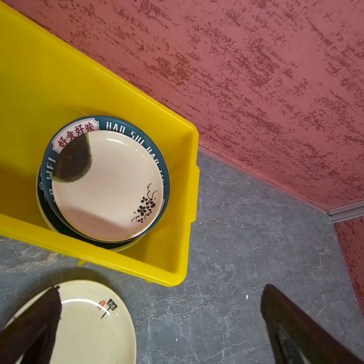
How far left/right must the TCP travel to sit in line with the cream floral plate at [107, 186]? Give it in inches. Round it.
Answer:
left by 3
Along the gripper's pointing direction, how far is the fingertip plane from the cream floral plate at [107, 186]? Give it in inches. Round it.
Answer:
8
